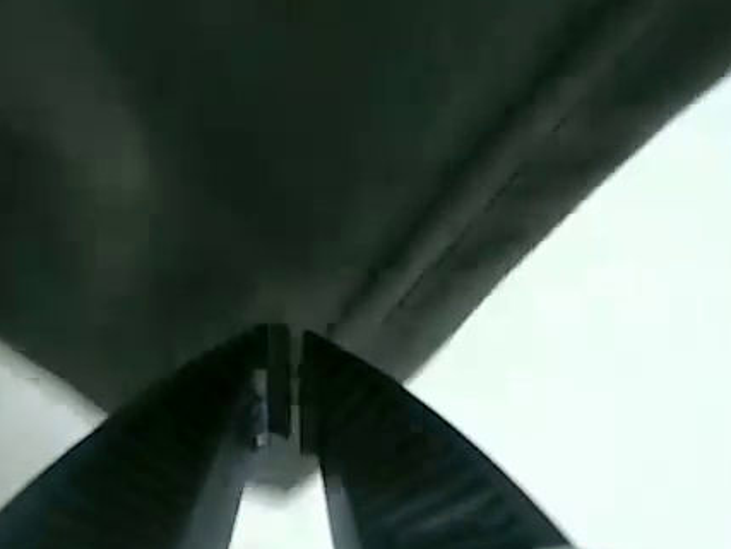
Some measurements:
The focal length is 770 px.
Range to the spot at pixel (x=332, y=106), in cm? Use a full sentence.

The spot at pixel (x=332, y=106) appears at a camera distance of 15.3 cm.

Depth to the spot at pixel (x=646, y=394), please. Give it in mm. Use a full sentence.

The distance from the camera to the spot at pixel (x=646, y=394) is 186 mm.

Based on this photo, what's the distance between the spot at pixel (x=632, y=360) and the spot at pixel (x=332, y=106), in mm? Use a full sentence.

The spot at pixel (x=632, y=360) and the spot at pixel (x=332, y=106) sit about 91 mm from each other.

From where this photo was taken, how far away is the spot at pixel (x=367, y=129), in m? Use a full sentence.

Looking through the camera, the spot at pixel (x=367, y=129) is about 0.155 m away.

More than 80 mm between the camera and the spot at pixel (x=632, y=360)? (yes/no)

Yes

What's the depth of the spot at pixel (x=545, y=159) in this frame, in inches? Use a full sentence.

From the viewpoint of this photo, the spot at pixel (x=545, y=159) is 6.2 in away.

